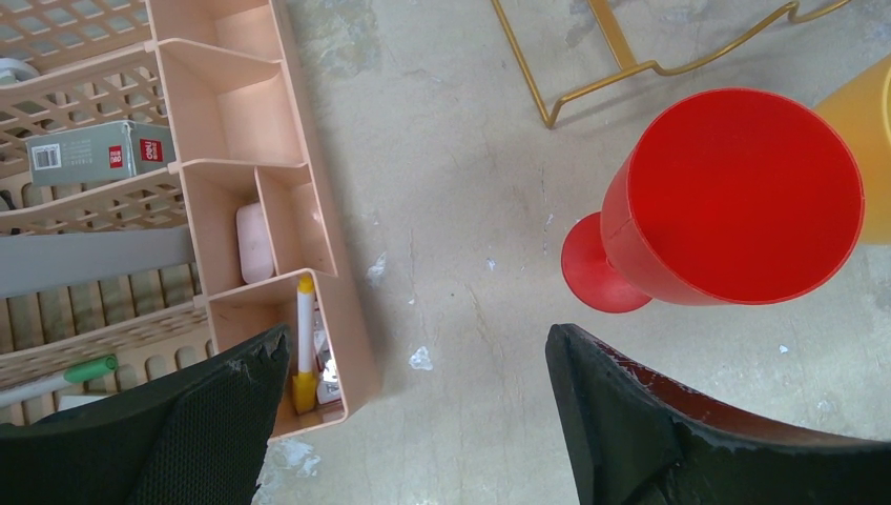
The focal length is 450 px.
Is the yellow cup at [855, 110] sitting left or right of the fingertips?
Right
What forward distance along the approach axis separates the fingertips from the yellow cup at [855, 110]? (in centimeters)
8.1 cm
